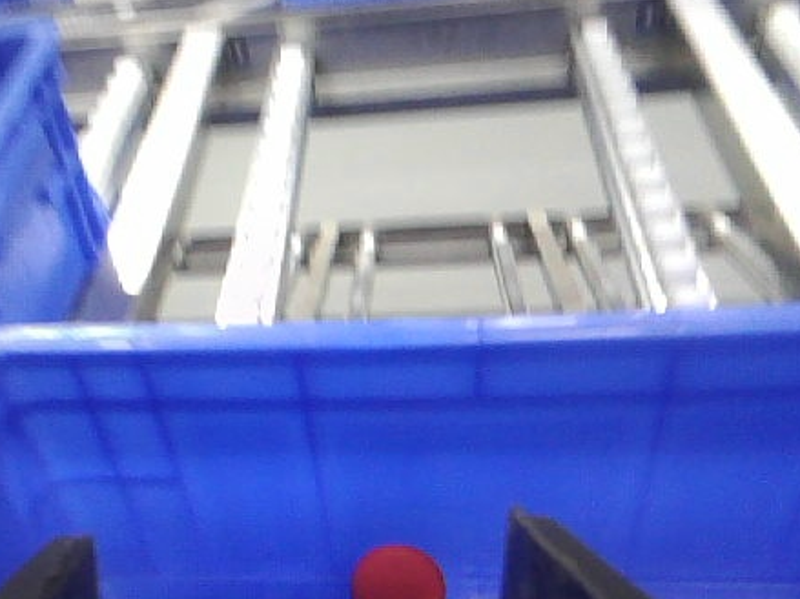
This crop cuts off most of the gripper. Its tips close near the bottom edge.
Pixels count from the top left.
Operator: What distance is the red button from the robot's fingertips?
(A) 0.094 metres
(B) 0.260 metres
(C) 0.156 metres
Robot: B
Operator: The gripper needs to line up with the blue crate near x=232, y=463; what side-to-side move does that take?
(A) left 0.026 metres
(B) right 0.026 metres
Robot: A
Operator: What distance along the pointing axis separates the jaws from the blue crate near x=232, y=463?
(A) 0.256 metres
(B) 0.470 metres
Robot: A
